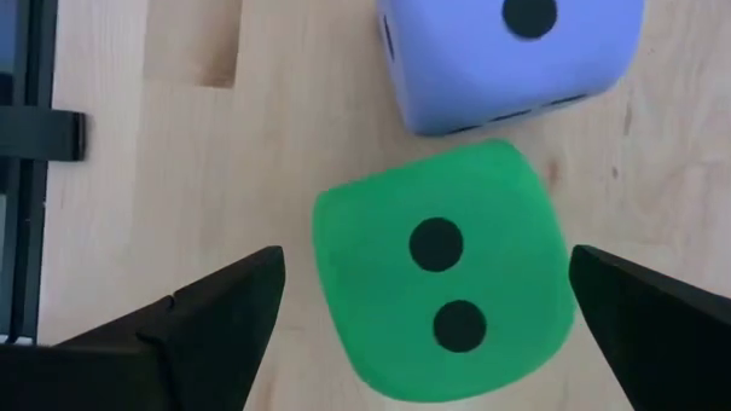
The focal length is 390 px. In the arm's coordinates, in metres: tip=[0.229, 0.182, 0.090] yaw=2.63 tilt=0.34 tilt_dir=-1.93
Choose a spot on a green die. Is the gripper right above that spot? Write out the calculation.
Green die: pixel (444, 260)
Where the gripper would land: (427, 257)
Offset right in the picture ≈ 0.005 m
Offset up in the picture ≈ -0.001 m
Picture right, in the arm's axes = (cos(yaw), sin(yaw)) = (cos(2.63), sin(2.63)) = (-0.872, 0.490)
Picture up, in the arm's axes = (-sin(yaw), cos(yaw)) = (-0.490, -0.872)
Move = offset right · picture right + offset up · picture up = 0.005 · (-0.872, 0.490) + (-0.001) · (-0.490, -0.872) = (-0.004, 0.003) m
Goal = tip + move = (0.229, 0.182) + (-0.004, 0.003) = (0.225, 0.185) m
Length of the move = √((-0.004)² + 0.003²) = 0.005 m
Lined up (within 0.02 m)? 0.005 < 0.02, so yes
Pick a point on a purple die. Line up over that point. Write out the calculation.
Purple die: pixel (509, 44)
Where the gripper would land: (427, 257)
Offset right in the picture ≈ 0.025 m
Offset up in the picture ≈ 0.064 m
Picture right, in the arm's axes = (cos(yaw), sin(yaw)) = (cos(2.63), sin(2.63)) = (-0.872, 0.490)
Picture up, in the arm's axes = (-sin(yaw), cos(yaw)) = (-0.490, -0.872)
Move = offset right · picture right + offset up · picture up = 0.025 · (-0.872, 0.490) + 0.064 · (-0.490, -0.872) = (-0.053, -0.044) m
Goal = tip + move = (0.229, 0.182) + (-0.053, -0.044) = (0.176, 0.138) m
Length of the move = √((-0.053)² + (-0.044)²) = 0.069 m
Lined up already (within 0.02 m)? 0.069 ≥ 0.02, so no
